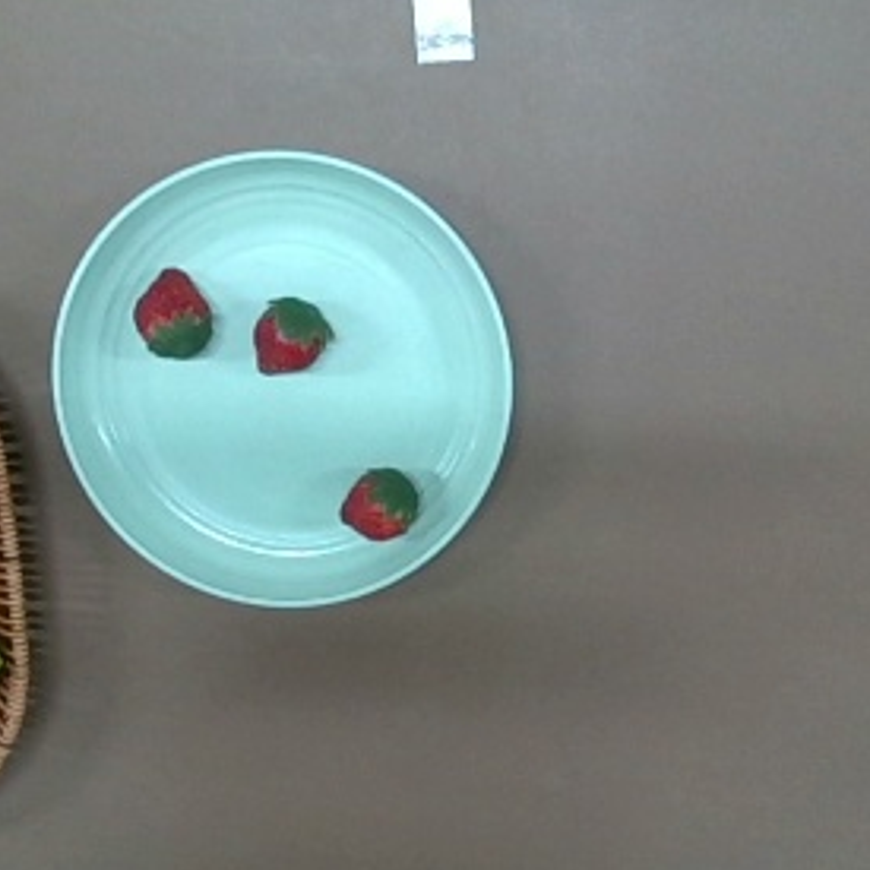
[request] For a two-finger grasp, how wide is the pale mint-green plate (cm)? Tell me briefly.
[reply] It measures about 19.7 centimeters.
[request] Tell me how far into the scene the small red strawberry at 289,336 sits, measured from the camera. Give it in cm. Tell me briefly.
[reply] 51.3 centimeters or so.
